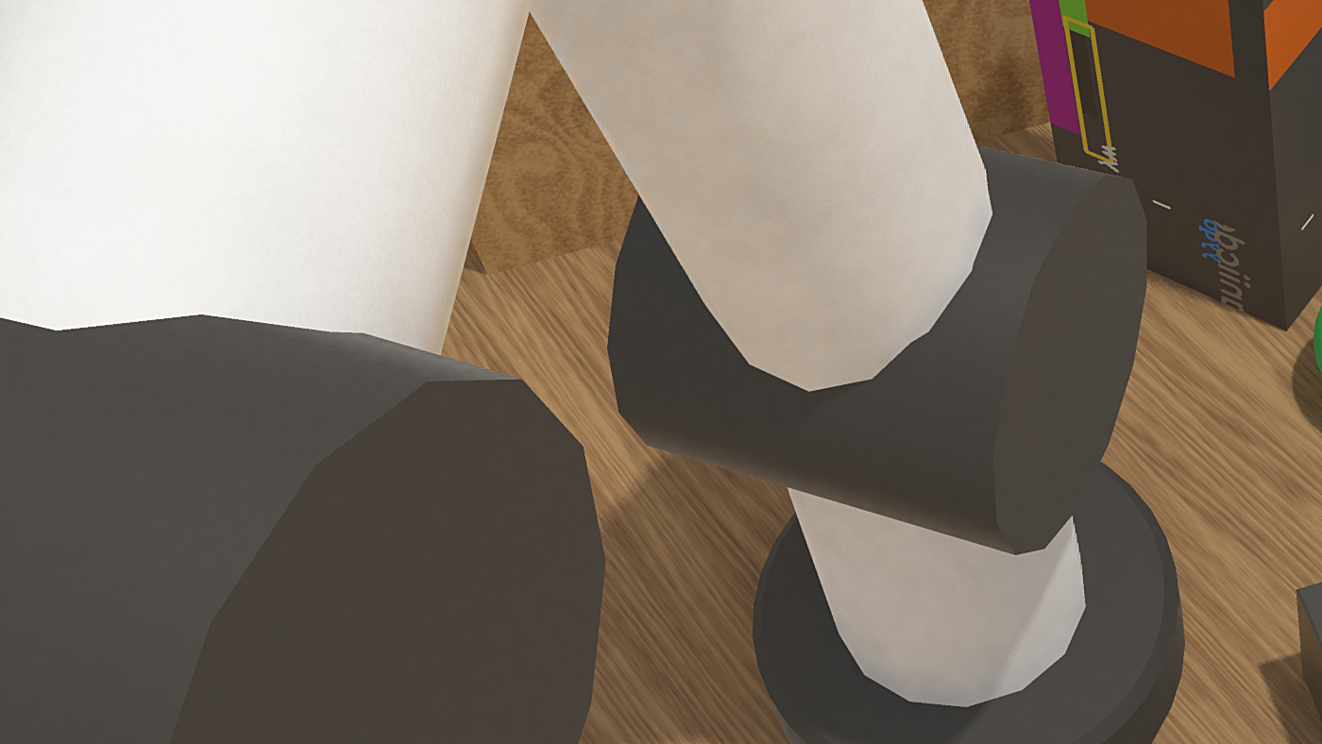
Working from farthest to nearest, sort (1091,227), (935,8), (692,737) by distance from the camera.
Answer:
(935,8) > (692,737) > (1091,227)

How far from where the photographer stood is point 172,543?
0.987 ft

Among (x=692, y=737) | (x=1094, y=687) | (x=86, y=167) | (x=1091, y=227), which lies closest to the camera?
(x=86, y=167)

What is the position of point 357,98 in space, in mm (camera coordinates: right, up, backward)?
(-43, 38, -354)

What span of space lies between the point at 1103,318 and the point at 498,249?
1.150 ft

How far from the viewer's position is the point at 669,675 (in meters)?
0.861

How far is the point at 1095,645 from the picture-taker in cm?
78.9

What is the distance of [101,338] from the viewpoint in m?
0.331

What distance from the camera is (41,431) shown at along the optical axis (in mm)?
317

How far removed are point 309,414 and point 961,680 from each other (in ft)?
1.602

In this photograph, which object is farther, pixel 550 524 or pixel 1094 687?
pixel 1094 687

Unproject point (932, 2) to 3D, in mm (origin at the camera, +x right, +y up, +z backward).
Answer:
(98, 134, -911)

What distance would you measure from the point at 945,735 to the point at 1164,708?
0.240 feet

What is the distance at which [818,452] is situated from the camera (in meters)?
0.665

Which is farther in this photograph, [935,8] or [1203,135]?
[935,8]

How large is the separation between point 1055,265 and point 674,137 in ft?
0.431

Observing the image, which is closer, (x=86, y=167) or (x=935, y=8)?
(x=86, y=167)

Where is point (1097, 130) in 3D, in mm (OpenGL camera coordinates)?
(150, 83, -868)

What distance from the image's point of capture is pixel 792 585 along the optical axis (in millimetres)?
829

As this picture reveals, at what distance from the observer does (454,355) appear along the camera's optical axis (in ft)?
3.182

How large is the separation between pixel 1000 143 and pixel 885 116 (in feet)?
1.344

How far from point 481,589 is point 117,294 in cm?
6.3

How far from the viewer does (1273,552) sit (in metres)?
0.833
